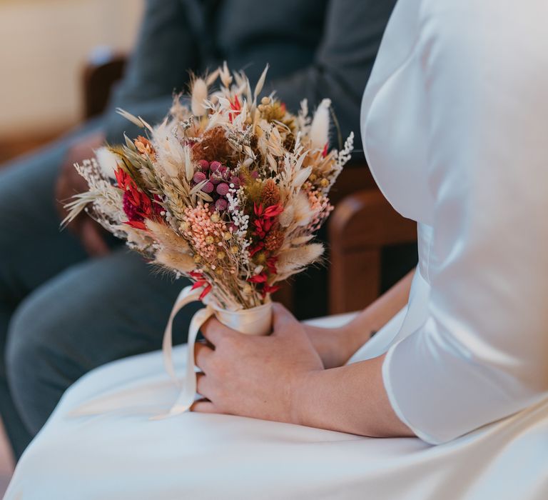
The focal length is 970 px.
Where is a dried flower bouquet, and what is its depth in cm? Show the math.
Pixel: (220, 188)
Edges: (68, 203), (338, 173)
Size in pixels = √((338 − 68)² + (203 − 173)²) = 272 px
Physical size ≈ 21.0 cm
Distance from the camera = focal length × physical size / size in pixels = 970 × 21.0 / 272 = 74.9 cm
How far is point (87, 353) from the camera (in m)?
1.051
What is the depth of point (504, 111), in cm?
61.9
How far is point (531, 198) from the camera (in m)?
0.624
